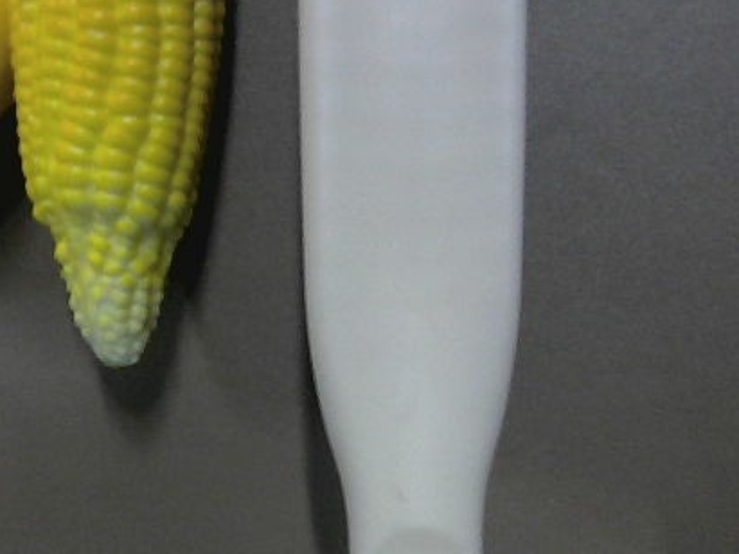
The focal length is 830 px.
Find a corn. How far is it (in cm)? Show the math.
Pixel: (115, 15)
Opposite edges: (22, 151), (202, 151)
Apparent size = 202 - 22 = 180 px
Actual size ≈ 3.9 cm
Distance from the camera = focal length · actual size / apparent size = 830 · 3.9 / 180 = 18.0 cm
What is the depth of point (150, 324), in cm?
19.2
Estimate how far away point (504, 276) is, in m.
0.12
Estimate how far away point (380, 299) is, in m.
0.12
